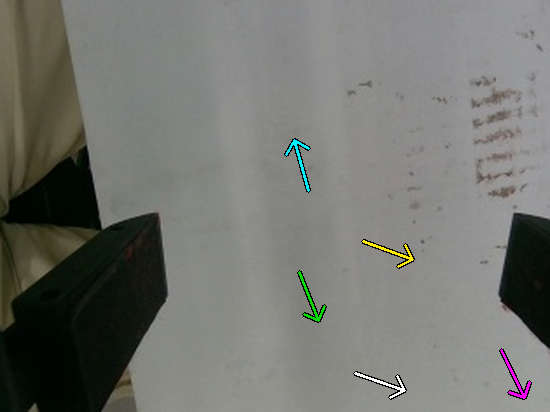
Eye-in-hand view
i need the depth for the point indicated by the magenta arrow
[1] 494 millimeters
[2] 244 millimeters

2

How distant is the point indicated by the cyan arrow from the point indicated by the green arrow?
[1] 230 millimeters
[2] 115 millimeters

2

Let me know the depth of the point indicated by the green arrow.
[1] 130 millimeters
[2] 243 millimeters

2

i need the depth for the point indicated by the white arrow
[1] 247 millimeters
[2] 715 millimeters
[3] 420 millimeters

1

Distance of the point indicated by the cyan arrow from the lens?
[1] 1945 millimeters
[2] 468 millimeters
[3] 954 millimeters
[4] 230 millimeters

4

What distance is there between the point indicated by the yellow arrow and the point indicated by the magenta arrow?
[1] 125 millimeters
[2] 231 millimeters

1

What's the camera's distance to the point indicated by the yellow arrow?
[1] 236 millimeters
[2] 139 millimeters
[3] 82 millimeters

1

